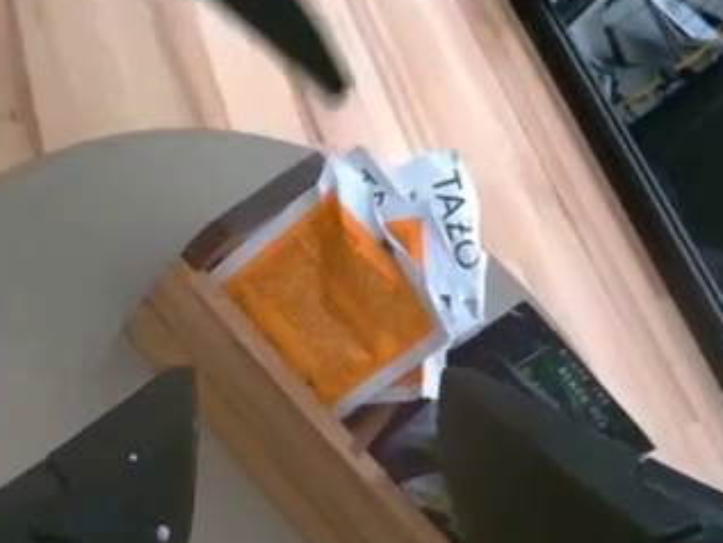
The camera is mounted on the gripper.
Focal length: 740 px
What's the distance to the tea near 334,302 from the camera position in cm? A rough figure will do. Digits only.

24

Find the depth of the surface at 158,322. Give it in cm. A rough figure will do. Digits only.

25

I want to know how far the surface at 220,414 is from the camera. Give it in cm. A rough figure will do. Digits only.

25

